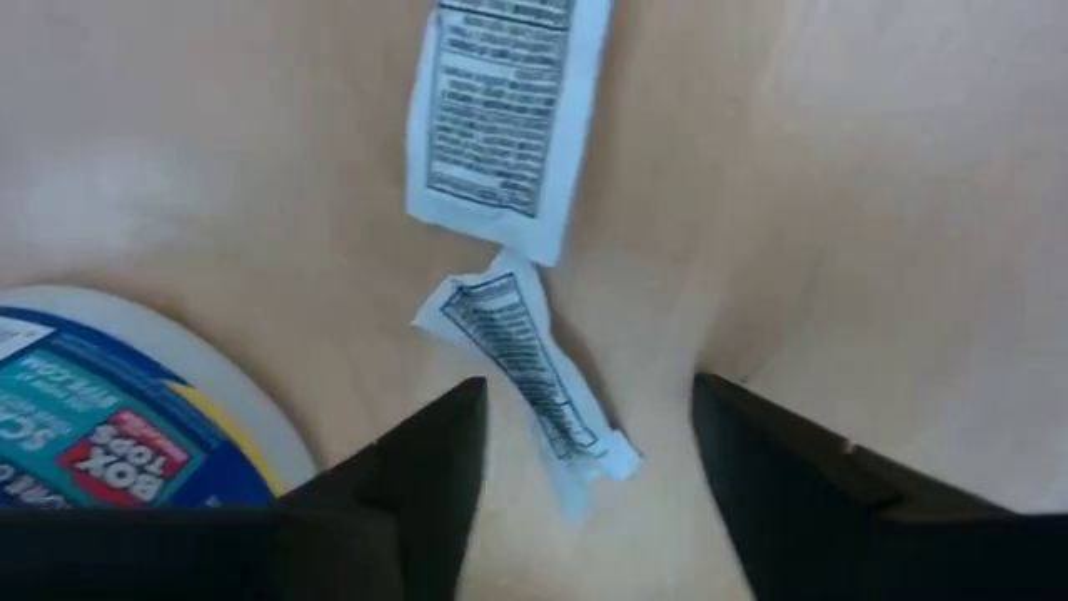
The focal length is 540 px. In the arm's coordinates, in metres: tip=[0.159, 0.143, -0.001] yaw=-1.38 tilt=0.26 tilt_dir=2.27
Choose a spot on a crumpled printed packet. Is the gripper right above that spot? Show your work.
Crumpled printed packet: pixel (526, 376)
Where the gripper would land: (590, 385)
Gap right in the picture ≈ -0.013 m
Gap up in the picture ≈ 0.001 m
Picture right, in the arm's axes = (cos(yaw), sin(yaw)) = (cos(-1.38), sin(-1.38)) = (0.190, -0.982)
Picture up, in the arm's axes = (-sin(yaw), cos(yaw)) = (0.982, 0.190)
Move = gap right × picture right + gap up × picture up = -0.013 × (0.190, -0.982) + 0.001 × (0.982, 0.190) = (-0.001, 0.013) m
New position = tip + move = (0.159, 0.143) + (-0.001, 0.013) = (0.158, 0.156) m
Distance to move = √((-0.001)² + 0.013²) = 0.013 m
Lined up (within 0.02 m)? 0.013 < 0.02, so yes
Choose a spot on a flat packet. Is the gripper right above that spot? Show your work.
Flat packet: pixel (499, 116)
Where the gripper would land: (590, 385)
Gap right in the picture ≈ -0.017 m
Gap up in the picture ≈ 0.053 m
Picture right, in the arm's axes = (cos(yaw), sin(yaw)) = (cos(-1.38), sin(-1.38)) = (0.190, -0.982)
Picture up, in the arm's axes = (-sin(yaw), cos(yaw)) = (0.982, 0.190)
Move = gap right × picture right + gap up × picture up = -0.017 × (0.190, -0.982) + 0.053 × (0.982, 0.190) = (0.049, 0.027) m
New position = tip + move = (0.159, 0.143) + (0.049, 0.027) = (0.208, 0.170) m
Distance to move = √(0.049² + 0.027²) = 0.056 m
Lined up (within 0.02 m)? 0.056 ≥ 0.02, so no
